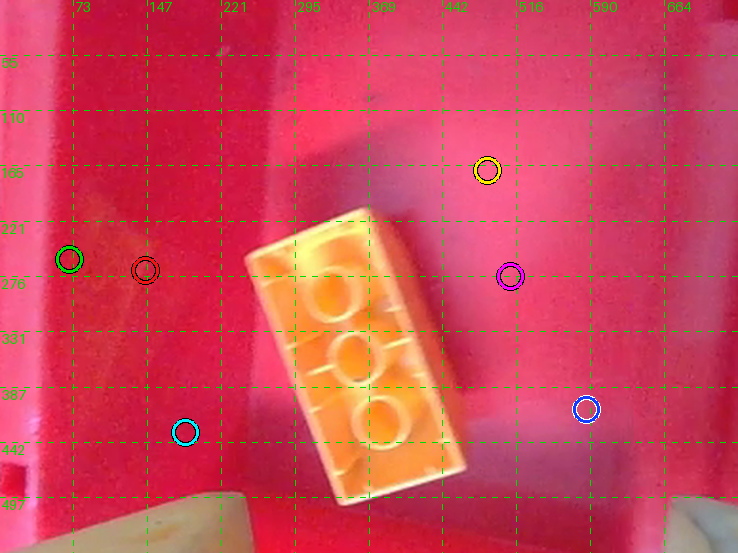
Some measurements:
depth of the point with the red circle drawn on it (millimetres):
162
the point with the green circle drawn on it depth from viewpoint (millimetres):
141
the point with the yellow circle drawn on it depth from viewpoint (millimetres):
185
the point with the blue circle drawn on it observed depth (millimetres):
181
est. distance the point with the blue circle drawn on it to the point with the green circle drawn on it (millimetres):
121
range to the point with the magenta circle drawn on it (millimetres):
185
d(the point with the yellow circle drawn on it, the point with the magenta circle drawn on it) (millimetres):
27
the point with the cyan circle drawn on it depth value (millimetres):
183
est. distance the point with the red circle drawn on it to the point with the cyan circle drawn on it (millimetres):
44
